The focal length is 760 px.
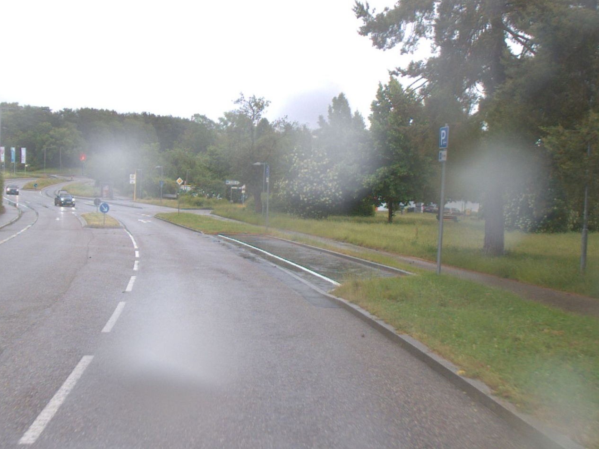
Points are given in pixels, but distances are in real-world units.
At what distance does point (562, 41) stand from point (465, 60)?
7.45 meters

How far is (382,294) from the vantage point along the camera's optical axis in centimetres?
1213

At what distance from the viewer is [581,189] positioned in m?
17.0

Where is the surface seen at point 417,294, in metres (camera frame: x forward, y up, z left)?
(12.26, -1.06, -1.87)

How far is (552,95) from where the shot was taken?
15663mm

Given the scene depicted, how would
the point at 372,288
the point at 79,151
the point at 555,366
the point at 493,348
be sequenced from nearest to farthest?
the point at 555,366 → the point at 493,348 → the point at 372,288 → the point at 79,151

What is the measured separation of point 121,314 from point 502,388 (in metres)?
6.09

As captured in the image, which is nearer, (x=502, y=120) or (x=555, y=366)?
(x=555, y=366)

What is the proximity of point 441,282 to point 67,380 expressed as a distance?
30.2ft

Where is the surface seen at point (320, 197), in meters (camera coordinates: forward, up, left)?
(49.59, 1.70, -1.39)

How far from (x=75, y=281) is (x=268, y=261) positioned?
6.79 m

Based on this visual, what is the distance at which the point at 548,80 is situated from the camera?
15.3m

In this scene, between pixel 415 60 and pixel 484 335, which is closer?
pixel 484 335

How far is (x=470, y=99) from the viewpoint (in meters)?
25.5

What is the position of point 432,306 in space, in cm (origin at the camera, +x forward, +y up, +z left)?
(1135, -114, -195)

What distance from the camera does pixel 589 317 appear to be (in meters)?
10.6

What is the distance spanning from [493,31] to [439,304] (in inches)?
474

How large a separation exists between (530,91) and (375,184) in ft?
110

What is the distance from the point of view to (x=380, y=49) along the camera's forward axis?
2269cm

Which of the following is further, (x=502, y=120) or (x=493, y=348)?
(x=502, y=120)

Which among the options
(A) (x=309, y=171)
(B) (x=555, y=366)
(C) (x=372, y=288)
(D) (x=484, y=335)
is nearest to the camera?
(B) (x=555, y=366)

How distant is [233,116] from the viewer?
5964 cm

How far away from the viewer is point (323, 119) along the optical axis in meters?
61.8
